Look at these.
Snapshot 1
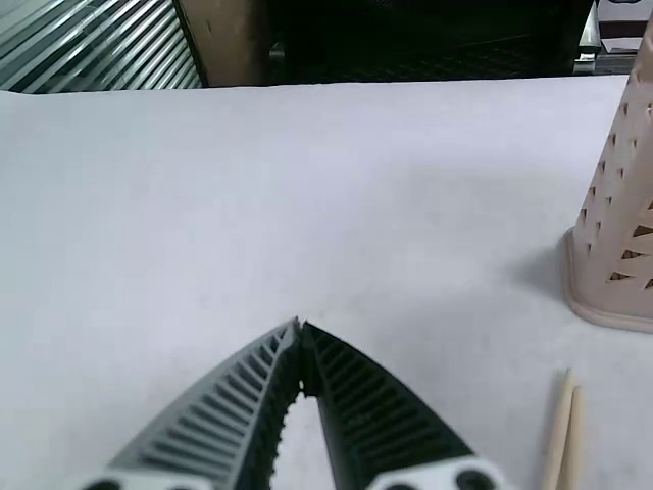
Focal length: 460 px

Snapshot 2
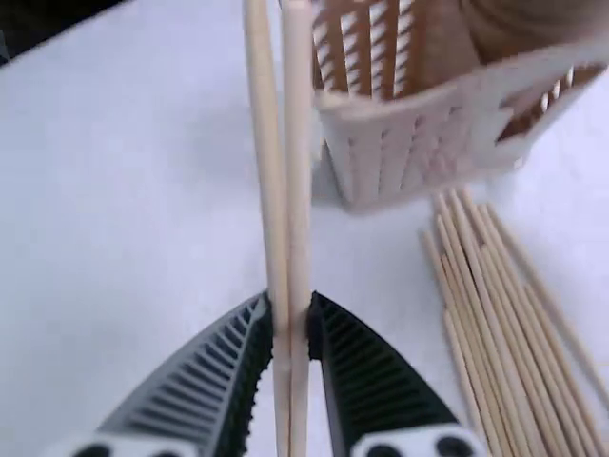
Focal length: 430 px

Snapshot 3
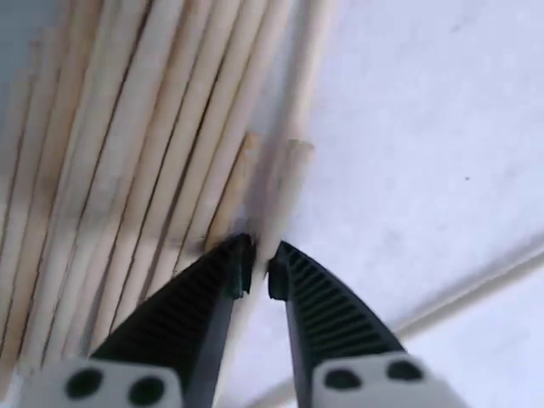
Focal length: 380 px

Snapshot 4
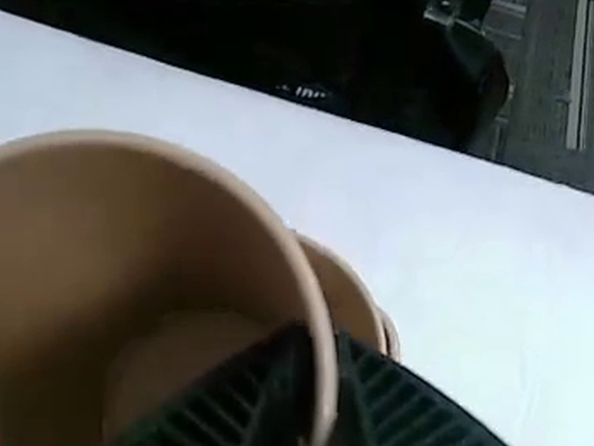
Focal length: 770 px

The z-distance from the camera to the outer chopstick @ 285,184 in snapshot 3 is 4 inches.
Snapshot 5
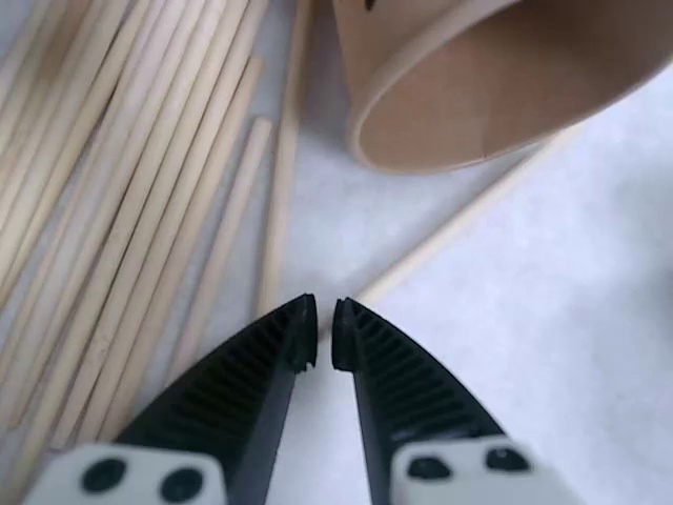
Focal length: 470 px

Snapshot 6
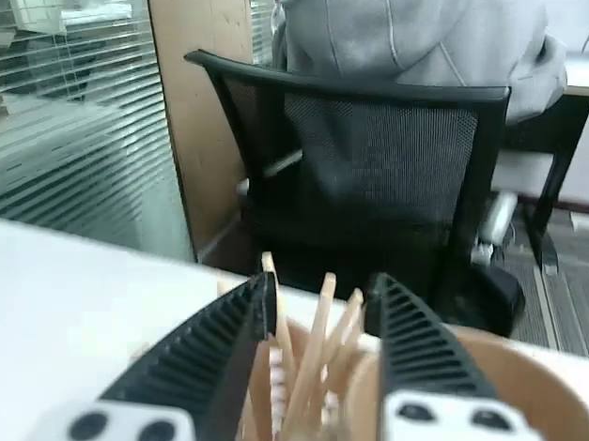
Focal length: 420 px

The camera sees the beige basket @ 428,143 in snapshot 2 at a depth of 9 inches.
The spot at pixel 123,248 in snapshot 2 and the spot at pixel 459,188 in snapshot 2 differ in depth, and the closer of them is the spot at pixel 459,188 in snapshot 2.
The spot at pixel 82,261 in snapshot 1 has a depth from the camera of 14 inches.
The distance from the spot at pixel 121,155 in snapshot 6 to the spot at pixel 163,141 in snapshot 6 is 6 inches.
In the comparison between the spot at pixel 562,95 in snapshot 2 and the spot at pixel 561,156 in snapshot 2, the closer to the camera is the spot at pixel 562,95 in snapshot 2.
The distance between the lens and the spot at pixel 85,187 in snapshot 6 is 41 inches.
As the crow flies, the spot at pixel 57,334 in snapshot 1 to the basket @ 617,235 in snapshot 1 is 13 inches.
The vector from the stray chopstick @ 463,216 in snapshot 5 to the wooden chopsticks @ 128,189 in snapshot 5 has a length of 4 inches.
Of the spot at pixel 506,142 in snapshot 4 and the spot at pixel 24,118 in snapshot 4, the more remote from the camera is the spot at pixel 506,142 in snapshot 4.
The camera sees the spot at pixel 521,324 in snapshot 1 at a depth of 10 inches.
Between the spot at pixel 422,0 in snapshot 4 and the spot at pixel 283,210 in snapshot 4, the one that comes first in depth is the spot at pixel 283,210 in snapshot 4.
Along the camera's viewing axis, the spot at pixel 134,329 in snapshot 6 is 15 inches out.
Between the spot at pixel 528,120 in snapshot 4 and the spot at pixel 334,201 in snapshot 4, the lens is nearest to the spot at pixel 334,201 in snapshot 4.
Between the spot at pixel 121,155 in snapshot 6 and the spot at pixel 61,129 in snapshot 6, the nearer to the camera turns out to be the spot at pixel 61,129 in snapshot 6.
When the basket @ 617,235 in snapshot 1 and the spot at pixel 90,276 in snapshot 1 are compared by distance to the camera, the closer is the basket @ 617,235 in snapshot 1.
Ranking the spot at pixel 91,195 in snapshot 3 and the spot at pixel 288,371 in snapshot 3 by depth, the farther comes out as the spot at pixel 288,371 in snapshot 3.
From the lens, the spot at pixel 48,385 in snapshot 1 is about 11 inches away.
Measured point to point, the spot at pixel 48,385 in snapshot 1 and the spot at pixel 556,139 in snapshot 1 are 15 inches apart.
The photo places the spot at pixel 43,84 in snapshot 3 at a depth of 4 inches.
